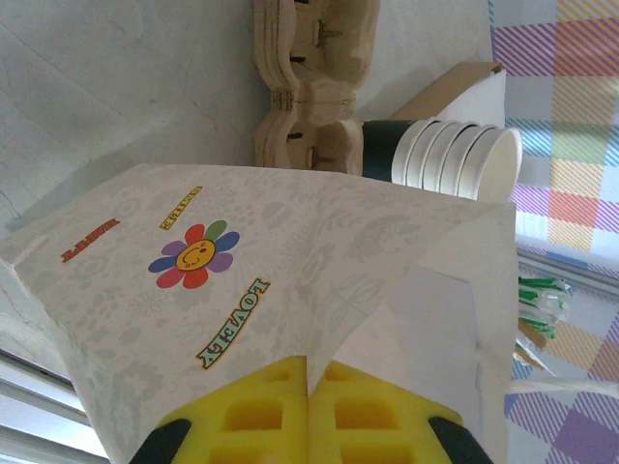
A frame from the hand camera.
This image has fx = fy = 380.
* **point (198,272) observed depth:** 155 mm
* **point (577,402) camera range:** 769 mm
* **point (311,154) depth value:** 375 mm
* **lens-to-point (556,206) distance:** 809 mm
* **point (62,314) camera range:** 164 mm
